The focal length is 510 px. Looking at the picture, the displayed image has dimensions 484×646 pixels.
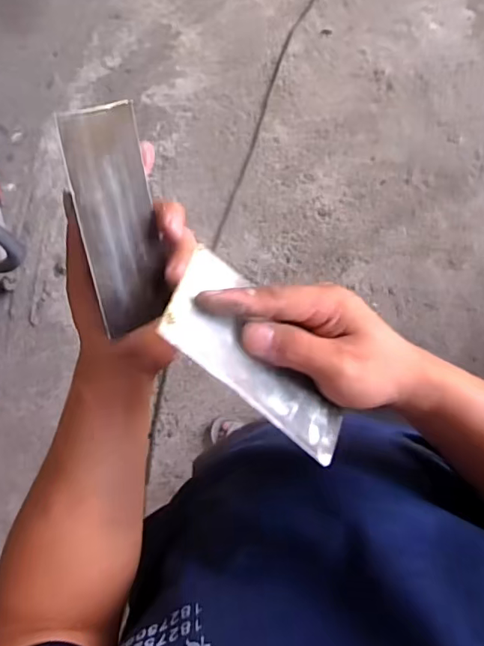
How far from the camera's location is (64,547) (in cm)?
34.5

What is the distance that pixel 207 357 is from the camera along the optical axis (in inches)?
11.22

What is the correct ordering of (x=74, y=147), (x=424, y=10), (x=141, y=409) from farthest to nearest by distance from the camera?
(x=424, y=10) → (x=141, y=409) → (x=74, y=147)

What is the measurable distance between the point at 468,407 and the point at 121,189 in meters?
0.261

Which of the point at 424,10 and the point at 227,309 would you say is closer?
the point at 227,309

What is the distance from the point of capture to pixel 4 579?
35.0 cm

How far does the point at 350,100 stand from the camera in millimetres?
1426

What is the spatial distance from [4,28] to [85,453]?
1.596m

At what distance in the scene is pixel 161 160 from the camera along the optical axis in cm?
148.4

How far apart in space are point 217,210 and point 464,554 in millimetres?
1249

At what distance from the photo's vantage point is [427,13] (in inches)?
55.48

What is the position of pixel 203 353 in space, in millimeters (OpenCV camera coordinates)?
(-21, 17, 285)

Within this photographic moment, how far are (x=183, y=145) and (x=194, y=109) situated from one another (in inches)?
4.22

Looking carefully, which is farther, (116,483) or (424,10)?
(424,10)

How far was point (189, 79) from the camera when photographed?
1464 mm

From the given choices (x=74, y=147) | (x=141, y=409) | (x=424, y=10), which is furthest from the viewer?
(x=424, y=10)

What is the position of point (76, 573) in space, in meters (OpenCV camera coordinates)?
(-0.111, 0.168, 0.344)

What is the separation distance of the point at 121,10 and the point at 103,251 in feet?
4.836

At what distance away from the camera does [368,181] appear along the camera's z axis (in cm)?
140.2

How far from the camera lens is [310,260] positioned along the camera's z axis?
1.414m

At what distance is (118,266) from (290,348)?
4.65 inches

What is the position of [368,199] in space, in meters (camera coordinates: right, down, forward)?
(0.346, -0.336, 1.398)

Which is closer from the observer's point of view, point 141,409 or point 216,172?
point 141,409
